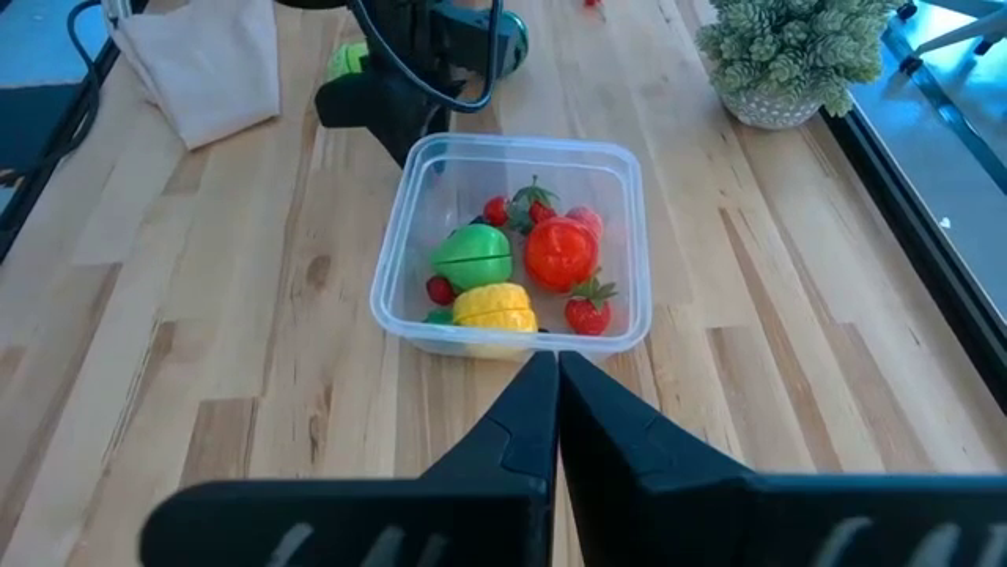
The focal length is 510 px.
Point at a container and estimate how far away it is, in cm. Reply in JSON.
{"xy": [466, 167], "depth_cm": 39.8}
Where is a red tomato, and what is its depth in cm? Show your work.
Pixel: (560, 246)
Edge pixels: (560, 218), (560, 292)
Apparent span = 292 - 218 = 74 px
True span ≈ 5.3 cm
Depth = focal length * true span / apparent span = 510 * 5.3 / 74 = 36.5 cm
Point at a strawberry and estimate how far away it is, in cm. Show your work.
Pixel: (589, 309)
Edge pixels: (568, 301), (611, 309)
Apparent span = sqrt((611 - 568)^2 + (309 - 301)^2) = 44 px
True span ≈ 3.1 cm
Depth = focal length * true span / apparent span = 510 * 3.1 / 44 = 35.9 cm
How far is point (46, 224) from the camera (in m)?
0.42
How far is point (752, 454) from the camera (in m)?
0.32
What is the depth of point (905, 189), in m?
0.43
